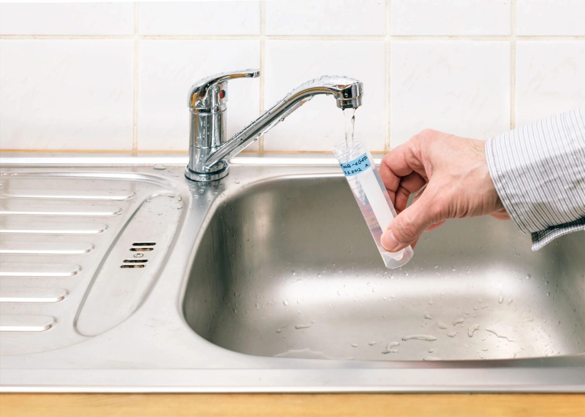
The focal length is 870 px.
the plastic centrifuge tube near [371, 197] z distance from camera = 71.2 cm
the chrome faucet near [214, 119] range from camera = 88.6 cm
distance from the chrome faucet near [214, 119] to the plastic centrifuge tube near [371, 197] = 24.0 cm
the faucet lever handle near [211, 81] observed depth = 86.2 cm
